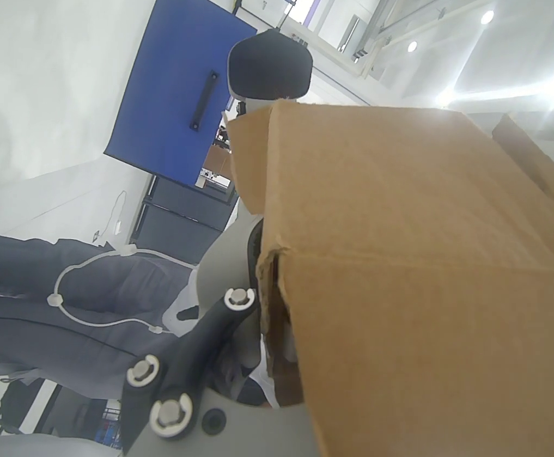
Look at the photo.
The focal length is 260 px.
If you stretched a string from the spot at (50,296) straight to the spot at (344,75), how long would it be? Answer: 6.241m
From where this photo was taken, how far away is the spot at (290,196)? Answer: 0.080m
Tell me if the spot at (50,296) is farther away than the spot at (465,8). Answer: no
